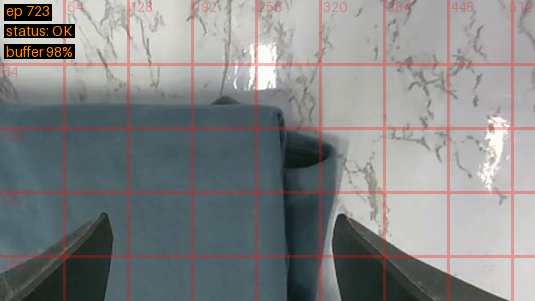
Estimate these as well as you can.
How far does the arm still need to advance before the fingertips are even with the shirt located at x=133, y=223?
5.1 cm
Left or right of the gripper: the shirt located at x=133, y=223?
Left
